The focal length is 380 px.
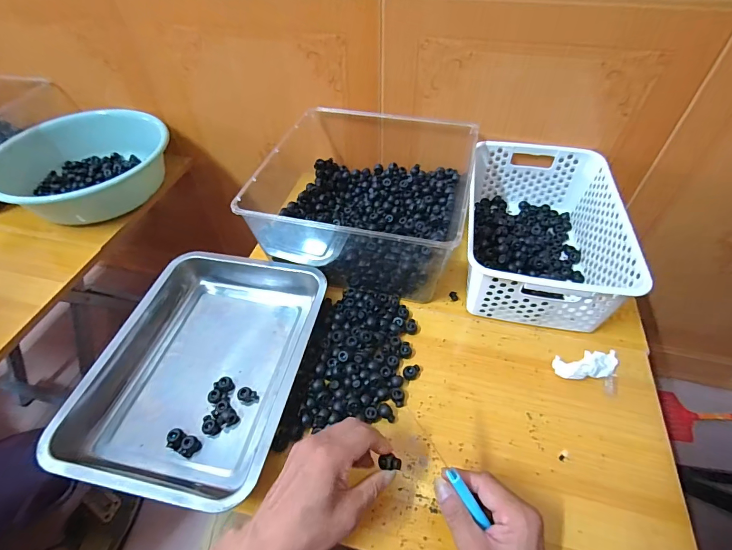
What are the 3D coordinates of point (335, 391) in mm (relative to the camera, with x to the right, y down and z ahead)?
(-37, 141, 458)

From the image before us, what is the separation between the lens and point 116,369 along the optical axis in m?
0.472

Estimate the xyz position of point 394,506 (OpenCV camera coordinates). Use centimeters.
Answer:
(3.0, 23.9, 39.0)

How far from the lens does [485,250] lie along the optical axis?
587 mm

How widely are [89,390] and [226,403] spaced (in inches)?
6.12

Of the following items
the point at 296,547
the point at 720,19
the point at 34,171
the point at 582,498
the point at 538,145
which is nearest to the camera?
the point at 296,547

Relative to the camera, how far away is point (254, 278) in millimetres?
601

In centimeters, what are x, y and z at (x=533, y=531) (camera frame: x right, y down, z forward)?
(13.5, 20.7, 30.6)

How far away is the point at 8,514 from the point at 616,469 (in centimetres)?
81.3

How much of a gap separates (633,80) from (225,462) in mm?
737

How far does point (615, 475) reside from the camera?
40.7cm

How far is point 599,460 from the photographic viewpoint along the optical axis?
1.367ft

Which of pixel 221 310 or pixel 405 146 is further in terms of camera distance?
pixel 405 146

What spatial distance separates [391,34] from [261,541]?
0.651 m

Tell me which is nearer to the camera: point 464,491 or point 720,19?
point 464,491

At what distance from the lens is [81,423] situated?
0.427 metres

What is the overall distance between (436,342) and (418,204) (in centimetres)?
26.0

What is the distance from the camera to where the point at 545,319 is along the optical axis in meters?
0.508

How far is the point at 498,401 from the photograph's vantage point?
462mm

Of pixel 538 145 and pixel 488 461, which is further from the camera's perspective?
pixel 538 145

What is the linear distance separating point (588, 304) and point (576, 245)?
0.192 metres

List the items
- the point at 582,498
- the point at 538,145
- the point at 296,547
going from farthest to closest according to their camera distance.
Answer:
the point at 538,145
the point at 582,498
the point at 296,547

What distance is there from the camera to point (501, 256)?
0.572 meters
